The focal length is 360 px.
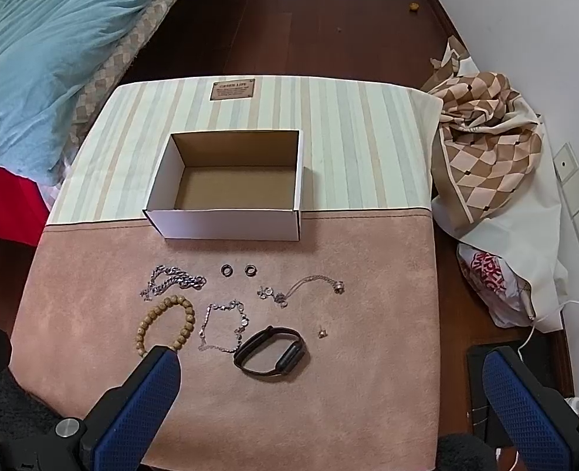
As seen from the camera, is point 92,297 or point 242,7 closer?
point 92,297

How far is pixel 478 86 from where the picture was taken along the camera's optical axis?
792 mm

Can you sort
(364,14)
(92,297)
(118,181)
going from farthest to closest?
(364,14) > (118,181) > (92,297)

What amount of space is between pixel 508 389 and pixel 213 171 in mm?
470

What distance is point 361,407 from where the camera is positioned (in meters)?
0.347

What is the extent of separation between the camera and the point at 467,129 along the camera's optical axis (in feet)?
2.717

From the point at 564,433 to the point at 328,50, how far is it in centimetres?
155.1

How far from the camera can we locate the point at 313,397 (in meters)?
0.356

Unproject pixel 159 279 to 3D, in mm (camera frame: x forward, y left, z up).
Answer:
(431, 164, -54)

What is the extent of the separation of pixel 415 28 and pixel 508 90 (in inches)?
33.60

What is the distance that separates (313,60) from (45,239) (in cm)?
120.8

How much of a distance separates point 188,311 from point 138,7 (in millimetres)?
779

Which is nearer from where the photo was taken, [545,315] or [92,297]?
[92,297]

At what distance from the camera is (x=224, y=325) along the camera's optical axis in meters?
0.400

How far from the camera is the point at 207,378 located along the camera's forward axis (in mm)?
371

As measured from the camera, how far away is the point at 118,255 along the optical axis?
450 millimetres

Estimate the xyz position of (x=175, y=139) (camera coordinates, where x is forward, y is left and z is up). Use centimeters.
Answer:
(46.0, 15.5, 12.8)

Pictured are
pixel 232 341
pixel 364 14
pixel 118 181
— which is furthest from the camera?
pixel 364 14

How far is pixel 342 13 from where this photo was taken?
1.529 metres

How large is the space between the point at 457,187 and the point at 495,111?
26.6 centimetres

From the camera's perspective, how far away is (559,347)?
2.251 feet

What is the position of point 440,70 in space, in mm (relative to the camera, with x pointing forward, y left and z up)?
(949, -446, 507)
